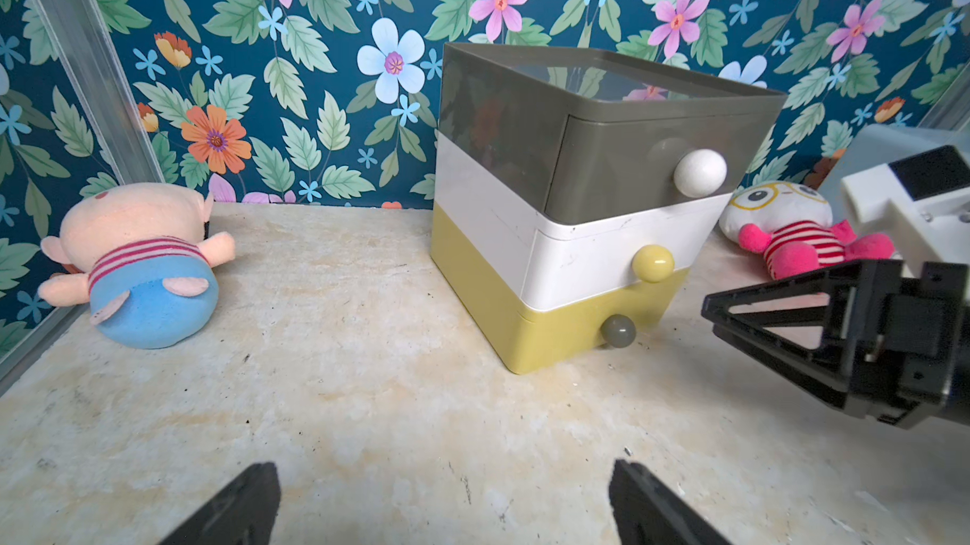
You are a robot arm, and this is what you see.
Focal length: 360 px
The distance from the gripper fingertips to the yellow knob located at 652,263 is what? 24 cm
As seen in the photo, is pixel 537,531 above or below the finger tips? Below
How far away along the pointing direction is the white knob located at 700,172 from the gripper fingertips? 17 cm
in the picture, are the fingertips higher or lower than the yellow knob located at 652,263 Lower
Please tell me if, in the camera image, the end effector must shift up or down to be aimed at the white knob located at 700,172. Up
